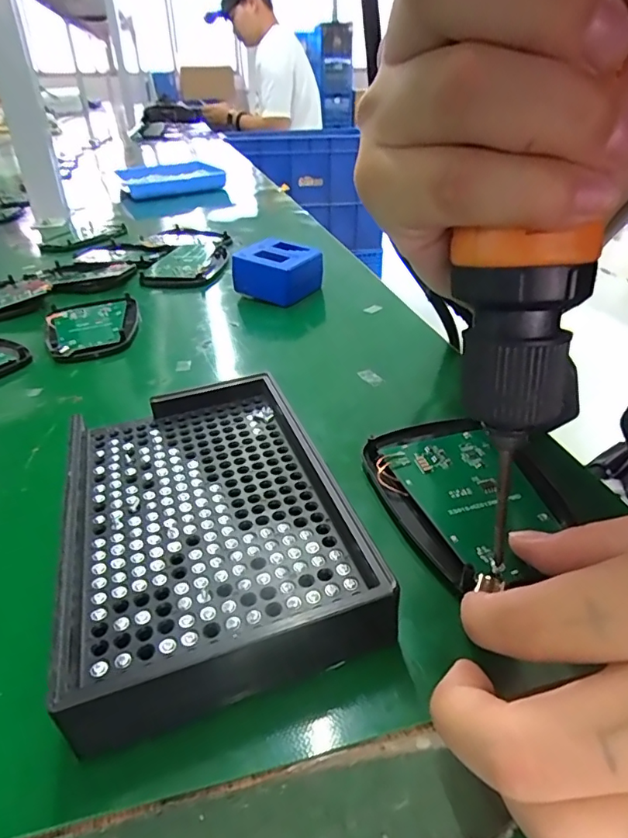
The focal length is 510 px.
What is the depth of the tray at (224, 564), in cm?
18.6
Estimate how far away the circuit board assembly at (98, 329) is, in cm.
36.2
